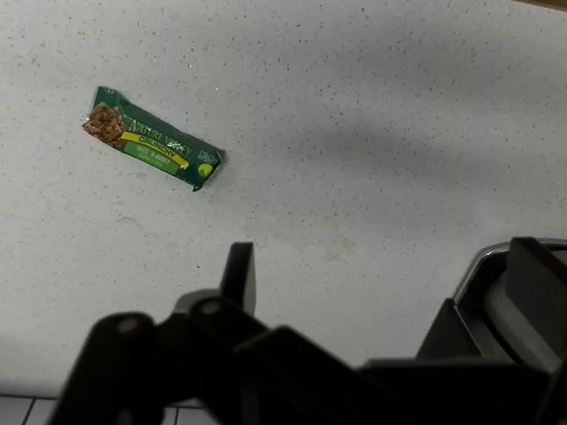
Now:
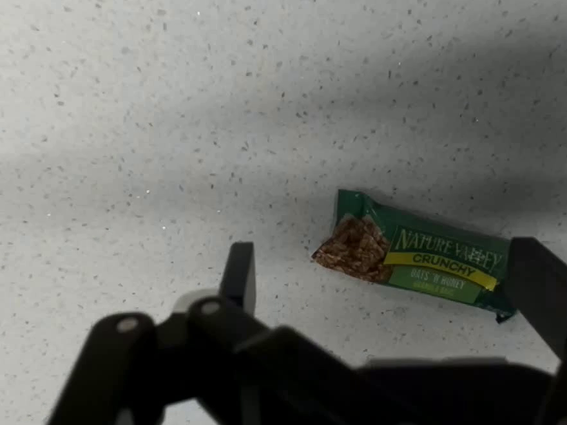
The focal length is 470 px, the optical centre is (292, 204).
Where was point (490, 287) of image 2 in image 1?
[184, 166]
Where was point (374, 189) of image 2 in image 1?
[126, 92]
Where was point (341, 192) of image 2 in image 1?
[100, 87]
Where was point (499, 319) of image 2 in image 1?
[194, 190]
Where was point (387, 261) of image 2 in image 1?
[123, 137]
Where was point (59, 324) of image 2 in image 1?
out of view
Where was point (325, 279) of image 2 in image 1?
[92, 143]
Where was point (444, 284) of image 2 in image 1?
[157, 159]
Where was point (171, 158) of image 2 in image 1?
out of view
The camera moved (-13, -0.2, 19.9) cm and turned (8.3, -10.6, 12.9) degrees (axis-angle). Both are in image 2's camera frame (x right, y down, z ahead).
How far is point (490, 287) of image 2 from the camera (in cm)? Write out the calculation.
Same point in image 1: (184, 166)
Lens distortion: small
Corrected for the turn = (184, 166) rotated by (-8.3, 10.6, -12.9) degrees = (274, 249)
Disparity in x = 274 - 490 = -216 px
Pixels from centre = 274 - 292 = -18 px
Depth = (focal length * move right - pixels from centre * move ahead) / disparity = (470 * (-13) - (-18) * 19.9) / (-216) = (-6110 - (-358.2)) / (-216) = -5751.8 / (-216) = 26.6 cm
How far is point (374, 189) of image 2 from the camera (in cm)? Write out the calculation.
Same point in image 1: (126, 92)
Lens distortion: small
Corrected for the turn = (126, 92) rotated by (-8.3, 10.6, -12.9) degrees = (209, 193)
Disparity in x = 209 - 374 = -165 px
Pixels from centre = 209 - 292 = -83 px
Depth = (focal length * move right - pixels from centre * move ahead) / disparity = (470 * (-13) - (-83) * 19.9) / (-165) = (-6110 - (-1651.7)) / (-165) = -4458.3 / (-165) = 27.0 cm
